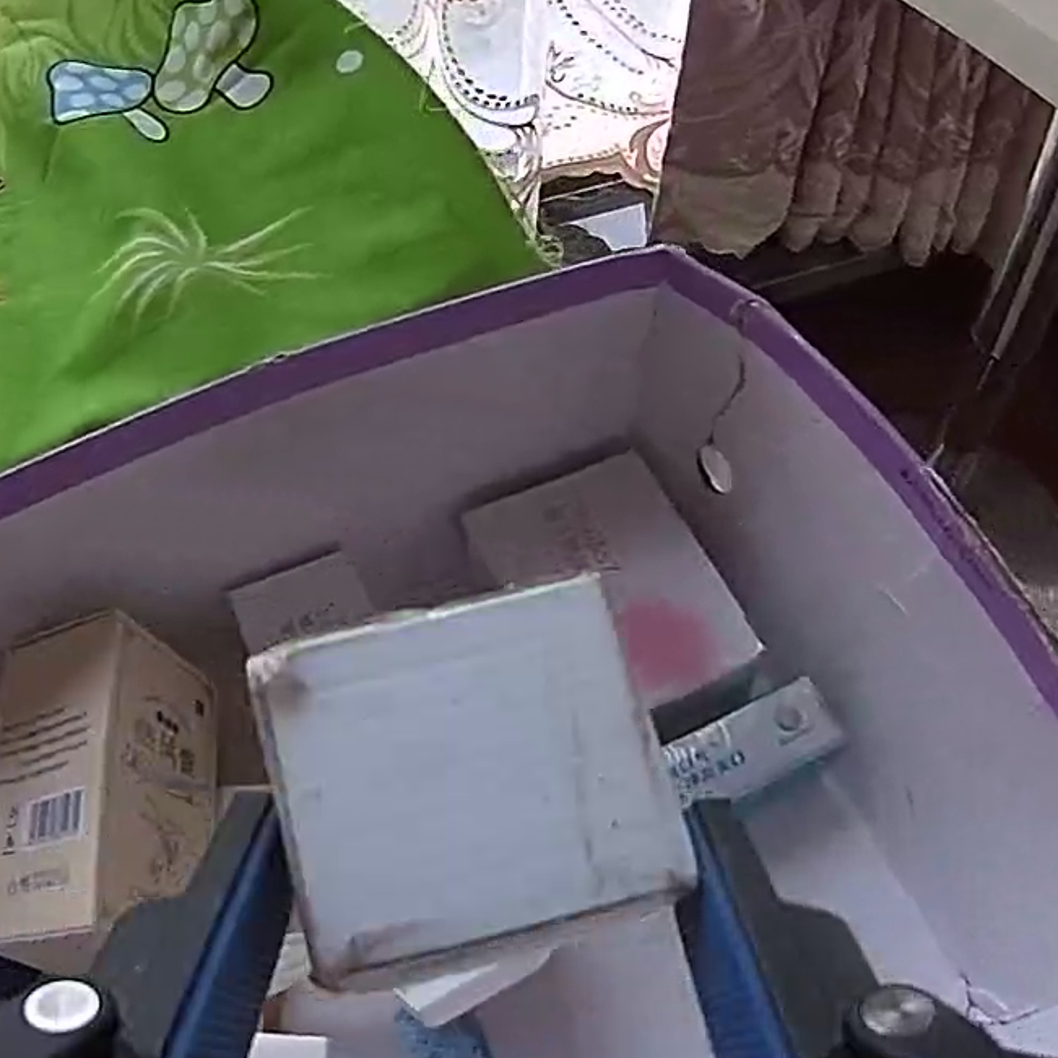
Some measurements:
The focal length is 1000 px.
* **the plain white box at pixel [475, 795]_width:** 4.4 centimeters
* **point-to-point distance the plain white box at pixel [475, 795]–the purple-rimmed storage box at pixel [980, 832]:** 19.9 centimeters
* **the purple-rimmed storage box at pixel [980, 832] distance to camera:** 24.5 centimeters
